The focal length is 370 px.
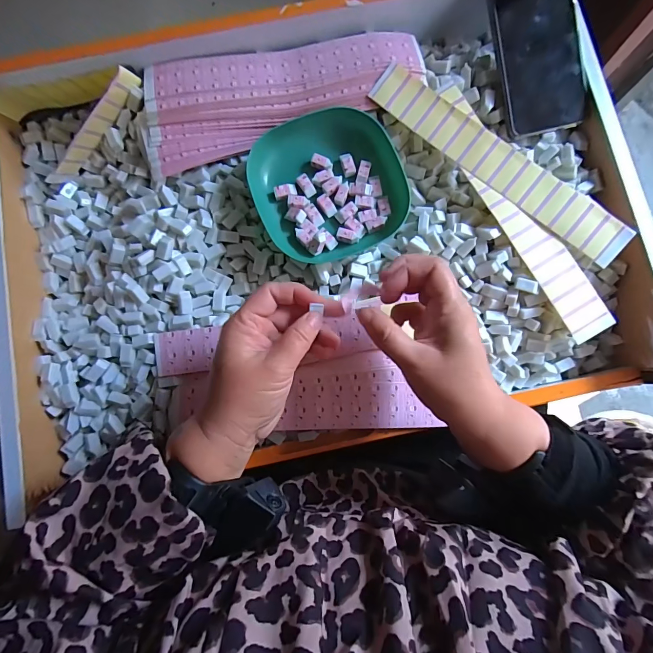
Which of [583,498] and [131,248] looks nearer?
[583,498]

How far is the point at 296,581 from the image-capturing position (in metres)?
0.204

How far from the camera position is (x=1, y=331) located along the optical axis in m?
0.317

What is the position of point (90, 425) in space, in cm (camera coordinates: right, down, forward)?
(-21.7, 9.1, 33.9)

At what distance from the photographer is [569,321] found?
33.0 cm

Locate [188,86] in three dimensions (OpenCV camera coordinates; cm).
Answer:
(-13.0, -22.6, 34.7)

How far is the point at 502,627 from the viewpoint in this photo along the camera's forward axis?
179 millimetres

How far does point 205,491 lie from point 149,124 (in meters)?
0.331

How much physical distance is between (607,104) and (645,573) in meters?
0.377

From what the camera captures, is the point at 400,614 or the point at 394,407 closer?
the point at 400,614

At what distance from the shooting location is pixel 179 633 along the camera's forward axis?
0.641 ft

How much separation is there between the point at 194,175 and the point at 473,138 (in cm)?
26.9

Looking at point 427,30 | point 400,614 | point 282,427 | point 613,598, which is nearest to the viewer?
point 400,614

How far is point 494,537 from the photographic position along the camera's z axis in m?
0.236

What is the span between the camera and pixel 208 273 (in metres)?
0.361

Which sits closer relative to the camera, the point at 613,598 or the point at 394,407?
the point at 613,598

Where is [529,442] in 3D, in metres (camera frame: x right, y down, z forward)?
(0.133, 0.076, 0.241)

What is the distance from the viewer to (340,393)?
342mm

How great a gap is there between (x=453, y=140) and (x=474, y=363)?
0.227 m

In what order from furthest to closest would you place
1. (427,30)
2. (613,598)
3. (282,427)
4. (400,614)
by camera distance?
(427,30)
(282,427)
(613,598)
(400,614)

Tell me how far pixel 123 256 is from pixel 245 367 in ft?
0.659

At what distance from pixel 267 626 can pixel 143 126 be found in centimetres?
40.9

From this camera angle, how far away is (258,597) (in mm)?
201
